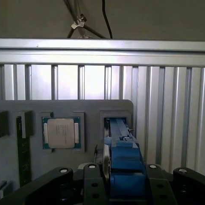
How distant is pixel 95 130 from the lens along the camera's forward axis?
244 mm

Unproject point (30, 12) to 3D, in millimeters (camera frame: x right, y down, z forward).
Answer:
(-424, -533, 1004)

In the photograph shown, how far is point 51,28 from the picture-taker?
3.305ft

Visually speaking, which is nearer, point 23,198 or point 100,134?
point 23,198

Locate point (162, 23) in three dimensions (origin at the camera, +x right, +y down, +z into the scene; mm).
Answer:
(357, -471, 1001)

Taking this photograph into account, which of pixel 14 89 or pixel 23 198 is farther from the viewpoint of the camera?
pixel 14 89

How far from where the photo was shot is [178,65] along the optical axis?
0.811 ft

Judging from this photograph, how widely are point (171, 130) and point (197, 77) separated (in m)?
0.088

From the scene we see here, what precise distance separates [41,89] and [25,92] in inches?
0.94

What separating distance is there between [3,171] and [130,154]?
22.5 centimetres

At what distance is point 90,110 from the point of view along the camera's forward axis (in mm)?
242

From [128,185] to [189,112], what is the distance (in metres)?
0.192

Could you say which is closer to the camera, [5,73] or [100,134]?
[100,134]

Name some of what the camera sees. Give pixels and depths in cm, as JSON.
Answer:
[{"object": "chip", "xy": [61, 134], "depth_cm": 23.0}]

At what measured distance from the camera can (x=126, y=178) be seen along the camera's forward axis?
10.2 centimetres

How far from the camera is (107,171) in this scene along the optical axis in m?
0.118

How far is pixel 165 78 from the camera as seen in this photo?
0.249 m

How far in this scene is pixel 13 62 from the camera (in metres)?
0.246
